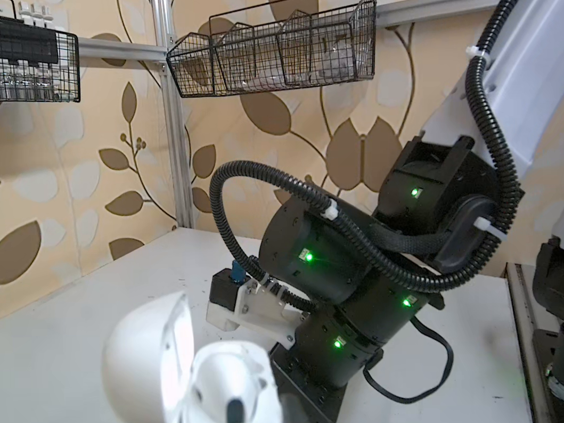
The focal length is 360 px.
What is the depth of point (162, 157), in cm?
90.8
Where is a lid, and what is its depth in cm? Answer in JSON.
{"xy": [148, 345], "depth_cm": 7.7}
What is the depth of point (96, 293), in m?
0.636
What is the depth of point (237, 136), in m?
0.854
